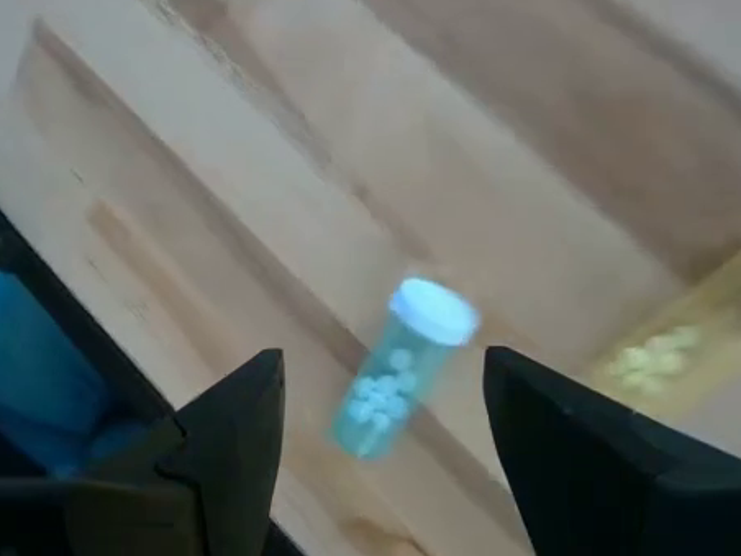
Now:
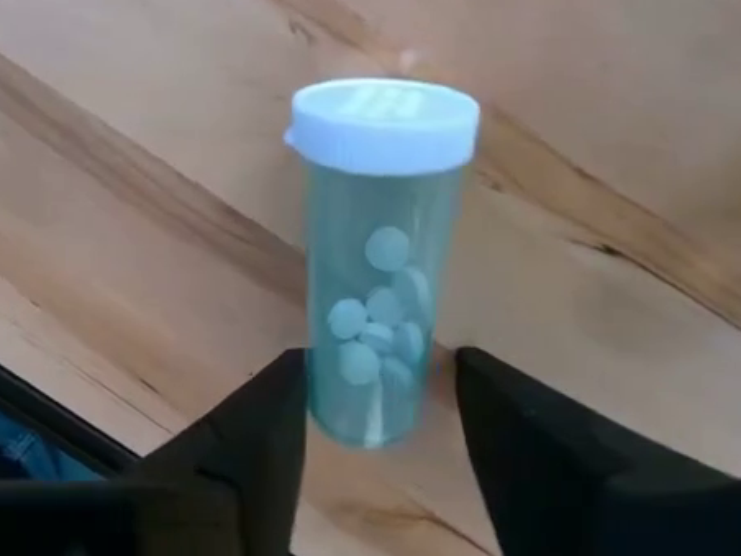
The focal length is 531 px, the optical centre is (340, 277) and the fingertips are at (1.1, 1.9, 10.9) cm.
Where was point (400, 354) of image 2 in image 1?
[387, 412]
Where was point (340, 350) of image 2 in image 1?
[354, 402]
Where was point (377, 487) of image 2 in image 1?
[381, 512]
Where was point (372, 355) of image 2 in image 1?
[371, 409]
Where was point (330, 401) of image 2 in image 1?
[348, 432]
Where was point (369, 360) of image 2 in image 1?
[368, 411]
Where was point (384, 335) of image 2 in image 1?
[380, 400]
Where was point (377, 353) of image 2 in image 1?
[373, 409]
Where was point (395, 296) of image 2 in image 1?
[395, 382]
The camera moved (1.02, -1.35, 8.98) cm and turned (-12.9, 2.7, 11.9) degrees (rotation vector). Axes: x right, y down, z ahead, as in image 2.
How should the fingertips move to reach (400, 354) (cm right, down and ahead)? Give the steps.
Match in image 1: (387, 412)
Lens distortion: small
Corrected for the turn = (387, 412) rotated by (12.9, -2.7, -11.9) degrees = (375, 281)
Shift in y = 281 − 354 = -73 px
Pixels from centre = 281 − 277 = 4 px
Depth = (focal length × move down − pixels from centre × move ahead) ÷ shift = (531 × (-1.35) − 4 × 8.98) ÷ (-73) = (-716.85 − 35.92) ÷ (-73) = -752.77 ÷ (-73) = 10.3 cm
Right of the camera = (x − centre x) × depth ÷ focal length = (400 − 340) × 10.3 ÷ 531 = 1.2 cm
Down from the camera = (y − centre y) × depth ÷ focal length = (354 − 277) × 10.3 ÷ 531 = 1.5 cm
From the fingertips = (right, down, depth) − fingertips = (1.2, 1.5, 10.3) − (1.1, 1.9, 10.9) = (0.1, -0.4, -0.6) cm
Between the fingers? yes
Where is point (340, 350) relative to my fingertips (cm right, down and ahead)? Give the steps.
Match in image 1: (354, 402)
Lens distortion: small
Corrected for the turn = (354, 402) rotated by (12.9, -2.7, -11.9) degrees = (342, 278)
Shift in y = 278 − 350 = -72 px
Pixels from centre = 278 − 277 = 1 px
Depth = (focal length × move down − pixels from centre × move ahead) ÷ shift = (531 × (-1.35) − 1 × 8.98) ÷ (-72) = (-716.85 − 8.98) ÷ (-72) = -725.83 ÷ (-72) = 10.1 cm
Right of the camera = (x − centre x) × depth ÷ focal length = (340 − 340) × 10.1 ÷ 531 = 0.0 cm
Down from the camera = (y − centre y) × depth ÷ focal length = (350 − 277) × 10.1 ÷ 531 = 1.4 cm
From the fingertips = (right, down, depth) − fingertips = (0.0, 1.4, 10.1) − (1.1, 1.9, 10.9) = (-1.1, -0.5, -0.8) cm
Between the fingers? yes
